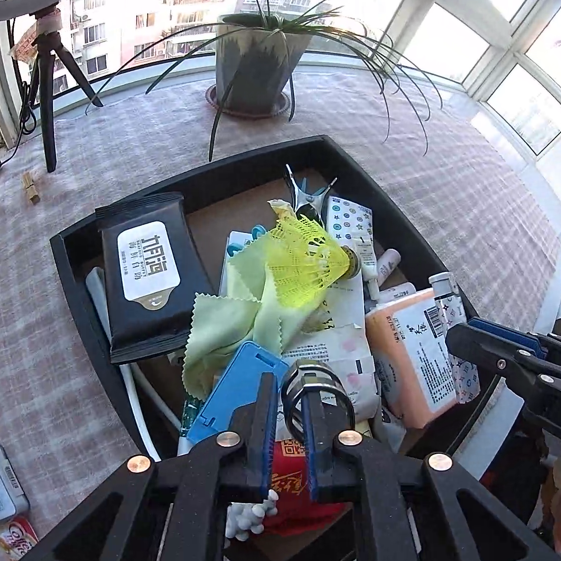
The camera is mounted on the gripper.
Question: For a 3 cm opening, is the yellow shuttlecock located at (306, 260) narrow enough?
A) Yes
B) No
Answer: B

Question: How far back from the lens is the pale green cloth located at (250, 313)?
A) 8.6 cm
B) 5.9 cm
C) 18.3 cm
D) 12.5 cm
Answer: C

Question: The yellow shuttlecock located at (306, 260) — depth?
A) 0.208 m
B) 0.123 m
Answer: A

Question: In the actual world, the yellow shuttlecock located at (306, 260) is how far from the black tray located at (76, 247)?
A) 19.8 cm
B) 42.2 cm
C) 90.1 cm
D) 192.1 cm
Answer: A

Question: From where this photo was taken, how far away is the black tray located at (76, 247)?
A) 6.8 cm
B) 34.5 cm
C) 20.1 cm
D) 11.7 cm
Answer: C

